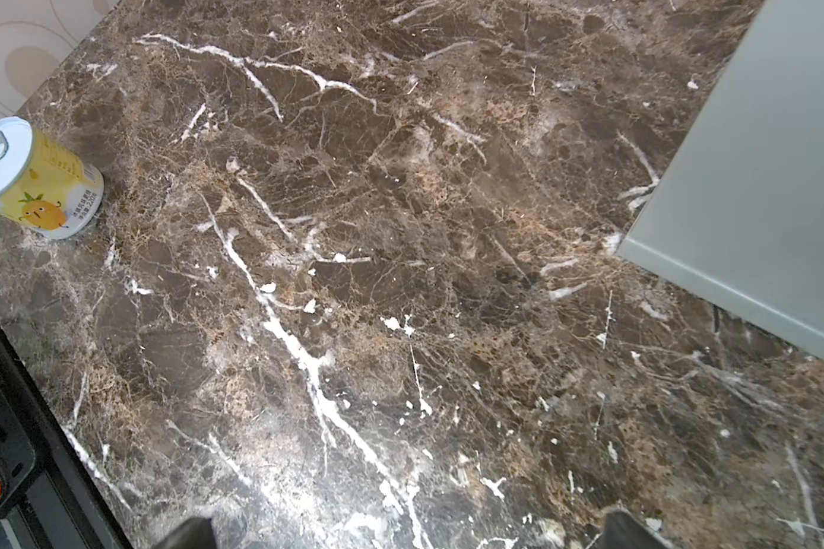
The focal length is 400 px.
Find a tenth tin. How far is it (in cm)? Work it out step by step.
Position in the image: (29, 178)
Edges: (13, 221), (50, 138)
Span in pixels = √((50 - 13)² + (221 - 138)²) = 91 px
Physical span ≈ 7.1 cm
Depth = focal length × physical span / span in pixels = 400 × 7.1 / 91 = 31.2 cm
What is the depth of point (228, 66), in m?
0.382
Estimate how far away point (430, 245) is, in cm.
28.0
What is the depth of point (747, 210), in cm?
16.5
